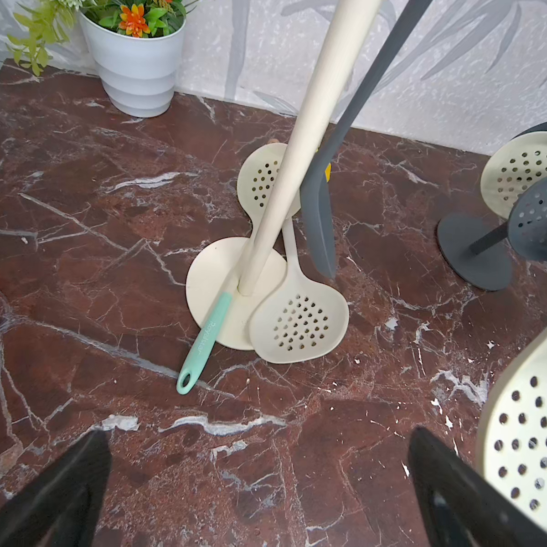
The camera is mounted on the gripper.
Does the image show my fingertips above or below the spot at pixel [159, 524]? Above
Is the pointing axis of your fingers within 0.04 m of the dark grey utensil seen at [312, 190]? Nope
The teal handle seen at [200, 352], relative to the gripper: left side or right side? left
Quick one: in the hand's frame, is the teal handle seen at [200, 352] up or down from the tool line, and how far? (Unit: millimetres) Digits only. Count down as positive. 123
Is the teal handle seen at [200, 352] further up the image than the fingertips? Yep
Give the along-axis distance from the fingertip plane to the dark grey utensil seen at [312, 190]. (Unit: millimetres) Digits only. 163
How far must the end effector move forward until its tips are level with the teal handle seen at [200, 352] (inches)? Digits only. 7.3
